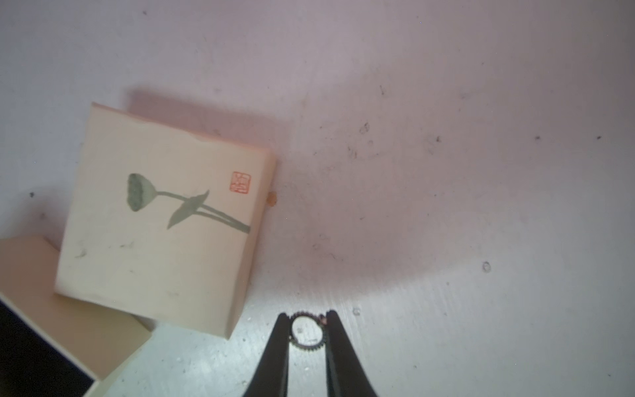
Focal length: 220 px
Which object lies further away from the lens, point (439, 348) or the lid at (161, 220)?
point (439, 348)

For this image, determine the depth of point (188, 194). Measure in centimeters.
10.6 centimeters

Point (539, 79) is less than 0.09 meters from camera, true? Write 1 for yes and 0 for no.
0

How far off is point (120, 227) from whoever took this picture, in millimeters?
105 millimeters

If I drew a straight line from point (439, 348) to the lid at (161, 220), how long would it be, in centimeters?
16.9 centimeters

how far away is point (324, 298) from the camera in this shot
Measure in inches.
5.2 inches

